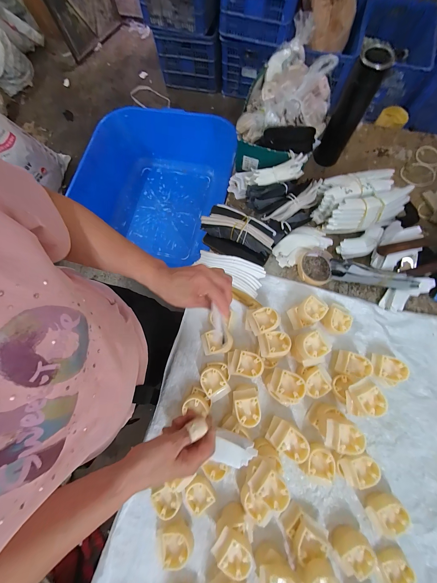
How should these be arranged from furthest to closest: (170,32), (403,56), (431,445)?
(403,56) → (170,32) → (431,445)

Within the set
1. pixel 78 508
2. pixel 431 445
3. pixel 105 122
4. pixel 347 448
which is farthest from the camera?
pixel 105 122

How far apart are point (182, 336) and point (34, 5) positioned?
276.4 centimetres

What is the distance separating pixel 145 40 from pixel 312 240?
2397 millimetres

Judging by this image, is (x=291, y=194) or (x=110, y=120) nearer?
(x=291, y=194)

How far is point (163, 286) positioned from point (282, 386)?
0.289 metres

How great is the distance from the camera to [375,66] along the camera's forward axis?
414mm

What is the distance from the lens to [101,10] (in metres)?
1.623

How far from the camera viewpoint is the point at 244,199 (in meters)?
0.595

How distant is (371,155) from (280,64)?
0.349 meters

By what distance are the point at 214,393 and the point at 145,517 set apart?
257 mm

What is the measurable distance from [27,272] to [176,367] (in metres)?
0.365

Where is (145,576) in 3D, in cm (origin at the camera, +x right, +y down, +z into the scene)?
(-13.0, 50.6, 39.4)

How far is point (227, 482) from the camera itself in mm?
432

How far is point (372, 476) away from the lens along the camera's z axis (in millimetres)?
399

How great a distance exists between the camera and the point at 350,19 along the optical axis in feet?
5.067

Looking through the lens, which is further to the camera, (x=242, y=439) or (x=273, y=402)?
(x=273, y=402)

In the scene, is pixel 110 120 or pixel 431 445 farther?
pixel 110 120

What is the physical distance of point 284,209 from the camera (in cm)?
52.2

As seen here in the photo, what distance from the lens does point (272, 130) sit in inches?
19.46

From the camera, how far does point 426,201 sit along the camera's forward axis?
1.910ft

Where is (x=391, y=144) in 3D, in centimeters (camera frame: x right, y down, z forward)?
(49.6, -42.1, 63.5)

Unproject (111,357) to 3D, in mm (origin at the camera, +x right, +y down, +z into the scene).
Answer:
(-129, 80, 268)
